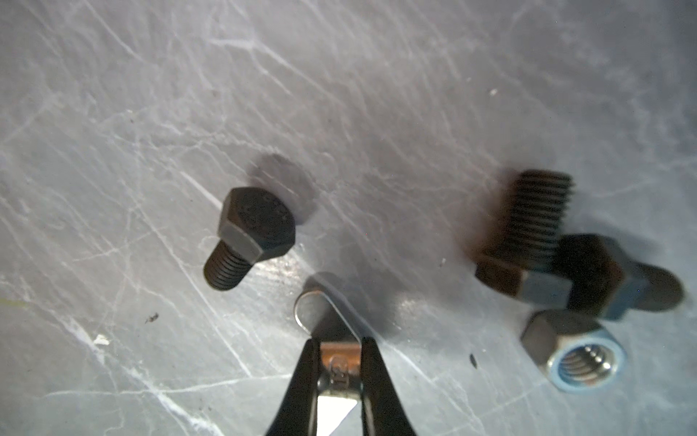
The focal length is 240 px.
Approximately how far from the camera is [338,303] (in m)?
0.10

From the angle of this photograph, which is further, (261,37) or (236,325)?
(236,325)

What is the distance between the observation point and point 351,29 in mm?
70

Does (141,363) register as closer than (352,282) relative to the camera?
No

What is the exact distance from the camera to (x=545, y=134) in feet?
0.24

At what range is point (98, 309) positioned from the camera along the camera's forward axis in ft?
0.35

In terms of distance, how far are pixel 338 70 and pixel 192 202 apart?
67 millimetres

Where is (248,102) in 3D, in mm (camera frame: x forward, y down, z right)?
(78, -33, -29)

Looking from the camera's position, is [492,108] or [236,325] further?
[236,325]

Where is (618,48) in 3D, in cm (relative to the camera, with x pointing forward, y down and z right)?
(6.6, -4.1, 7.5)

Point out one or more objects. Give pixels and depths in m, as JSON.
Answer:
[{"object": "small shiny silver wing nut", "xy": [321, 313], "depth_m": 0.095}, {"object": "matte black hex-head bolt", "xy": [251, 235], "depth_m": 0.066}, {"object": "shiny silver hex nut", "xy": [577, 351], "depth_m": 0.082}]

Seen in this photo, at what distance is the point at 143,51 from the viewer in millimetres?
76

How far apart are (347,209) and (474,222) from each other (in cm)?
4.3

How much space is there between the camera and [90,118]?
0.275 feet

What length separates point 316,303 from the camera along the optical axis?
9.4cm

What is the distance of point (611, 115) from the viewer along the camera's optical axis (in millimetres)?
70

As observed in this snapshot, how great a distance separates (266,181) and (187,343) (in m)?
0.08

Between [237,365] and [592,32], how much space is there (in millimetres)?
164
